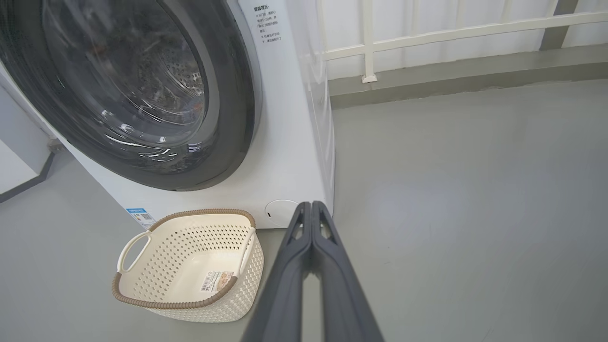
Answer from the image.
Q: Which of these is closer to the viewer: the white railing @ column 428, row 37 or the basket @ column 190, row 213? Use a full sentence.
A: Comparing how far the white railing @ column 428, row 37 and the basket @ column 190, row 213 are from the camera, the nearer is the basket.
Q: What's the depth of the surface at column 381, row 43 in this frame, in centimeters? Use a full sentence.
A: Along the camera's viewing axis, the surface at column 381, row 43 is 103.1 cm out.
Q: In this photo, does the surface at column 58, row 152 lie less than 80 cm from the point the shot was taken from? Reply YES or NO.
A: NO.
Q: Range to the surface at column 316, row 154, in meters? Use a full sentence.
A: The camera is separated from the surface at column 316, row 154 by 0.441 m.
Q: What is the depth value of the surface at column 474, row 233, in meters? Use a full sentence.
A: From the lens, the surface at column 474, row 233 is about 0.510 m away.
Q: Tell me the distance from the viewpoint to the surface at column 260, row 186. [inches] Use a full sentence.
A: From the viewpoint of this photo, the surface at column 260, row 186 is 20.3 in away.
